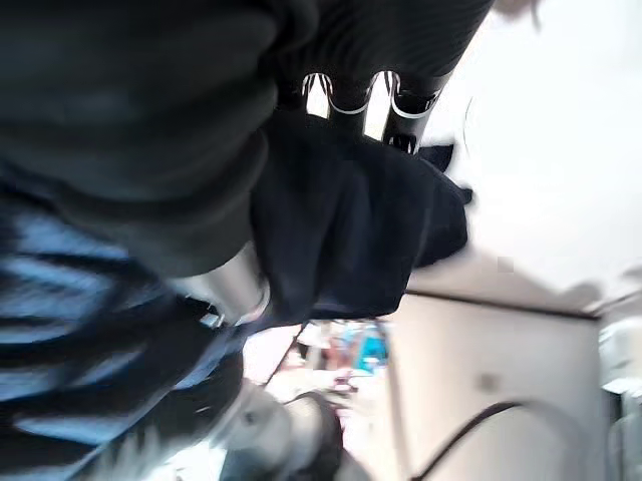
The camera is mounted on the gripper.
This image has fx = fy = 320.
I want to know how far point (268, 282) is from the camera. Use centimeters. 11.6 centimeters
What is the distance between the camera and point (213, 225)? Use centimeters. 7.3 centimeters
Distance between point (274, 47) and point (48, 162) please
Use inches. 1.8 inches
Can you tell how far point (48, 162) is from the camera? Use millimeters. 52 millimeters
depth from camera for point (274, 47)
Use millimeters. 62 millimeters
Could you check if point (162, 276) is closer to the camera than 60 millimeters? no
